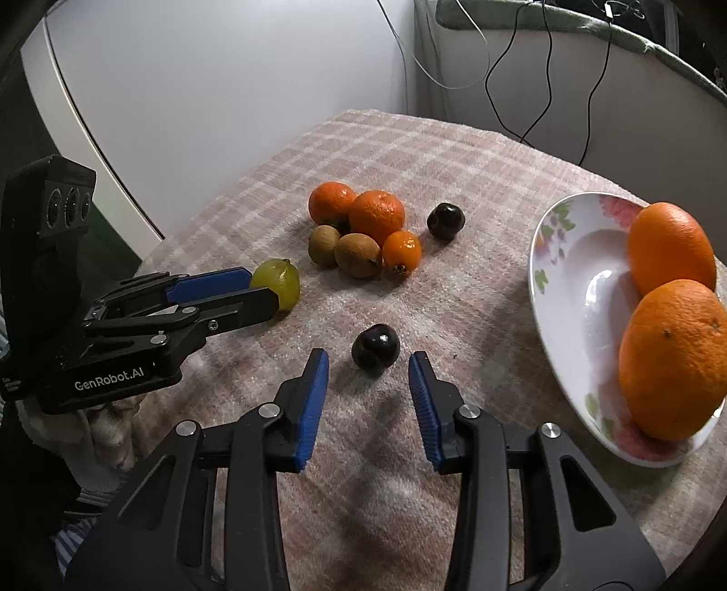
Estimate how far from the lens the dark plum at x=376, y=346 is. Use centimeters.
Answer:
12.6
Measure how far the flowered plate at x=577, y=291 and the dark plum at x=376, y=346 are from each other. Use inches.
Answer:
4.9
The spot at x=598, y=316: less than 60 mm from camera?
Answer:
no
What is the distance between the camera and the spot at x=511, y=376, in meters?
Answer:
0.124
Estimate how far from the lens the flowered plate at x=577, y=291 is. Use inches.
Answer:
5.2
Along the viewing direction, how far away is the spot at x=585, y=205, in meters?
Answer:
0.140
